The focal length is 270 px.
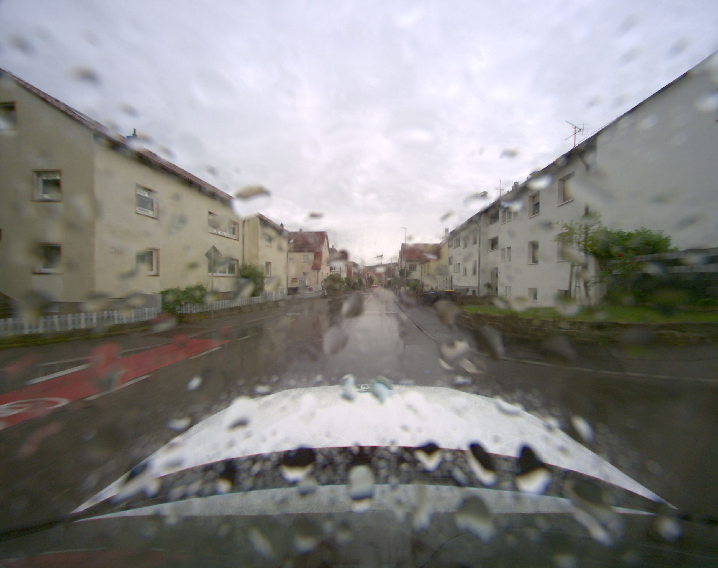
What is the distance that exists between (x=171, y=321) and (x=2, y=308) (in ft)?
20.9

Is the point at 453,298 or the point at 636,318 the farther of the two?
the point at 453,298

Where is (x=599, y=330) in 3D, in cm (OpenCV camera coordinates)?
(508, 102, 580)

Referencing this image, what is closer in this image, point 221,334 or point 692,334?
point 692,334

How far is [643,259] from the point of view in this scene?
27.8 feet

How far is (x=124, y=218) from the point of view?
1165 centimetres

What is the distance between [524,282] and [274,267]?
20.6 m

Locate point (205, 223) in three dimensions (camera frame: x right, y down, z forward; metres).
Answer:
(-10.06, -3.68, 17.03)

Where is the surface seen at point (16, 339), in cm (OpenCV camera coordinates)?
(-784, 127, 607)

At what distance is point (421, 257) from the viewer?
180 ft

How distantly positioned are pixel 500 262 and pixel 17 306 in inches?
996

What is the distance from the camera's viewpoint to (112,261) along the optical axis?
11.2 metres

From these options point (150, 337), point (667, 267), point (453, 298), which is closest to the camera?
point (150, 337)

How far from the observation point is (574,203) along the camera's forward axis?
12.1 metres

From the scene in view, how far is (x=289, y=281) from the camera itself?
30038 mm

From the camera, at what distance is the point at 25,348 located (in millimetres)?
6098

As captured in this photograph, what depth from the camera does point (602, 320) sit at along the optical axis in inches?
227

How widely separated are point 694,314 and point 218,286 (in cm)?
2155

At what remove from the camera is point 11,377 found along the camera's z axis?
5.97m

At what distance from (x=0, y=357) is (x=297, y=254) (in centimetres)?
3753

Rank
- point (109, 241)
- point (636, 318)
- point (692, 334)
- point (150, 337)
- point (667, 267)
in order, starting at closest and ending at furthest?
point (692, 334) < point (636, 318) < point (150, 337) < point (667, 267) < point (109, 241)

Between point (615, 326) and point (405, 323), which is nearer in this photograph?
point (615, 326)

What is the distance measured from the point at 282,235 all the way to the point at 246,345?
11.4 meters
